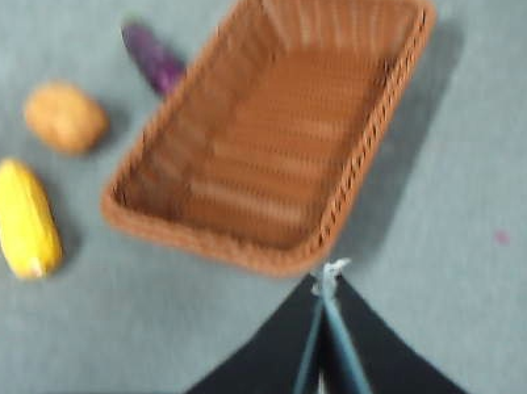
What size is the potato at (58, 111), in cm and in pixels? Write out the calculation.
True span ≈ 7.3 cm
Endpoints: (36, 89), (92, 145)
Span in pixels = √((92 - 36)² + (145 - 89)²) = 79 px
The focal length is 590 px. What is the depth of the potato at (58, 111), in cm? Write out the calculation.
Distance from the camera = focal length × true span / span in pixels = 590 × 7.3 / 79 = 54.5 cm
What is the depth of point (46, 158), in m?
0.573
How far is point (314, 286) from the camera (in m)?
0.119
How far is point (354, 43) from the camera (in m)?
0.551
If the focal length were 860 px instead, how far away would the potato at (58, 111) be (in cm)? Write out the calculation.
Distance from the camera = focal length × true span / span in pixels = 860 × 7.3 / 79 = 79.5 cm
